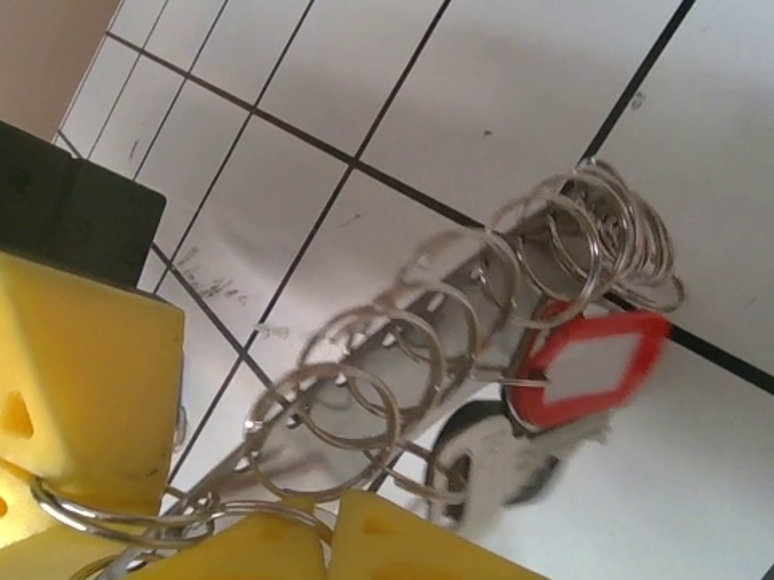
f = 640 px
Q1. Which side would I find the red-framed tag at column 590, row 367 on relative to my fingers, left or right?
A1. right

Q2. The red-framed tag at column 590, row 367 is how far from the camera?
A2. roughly 0.150m

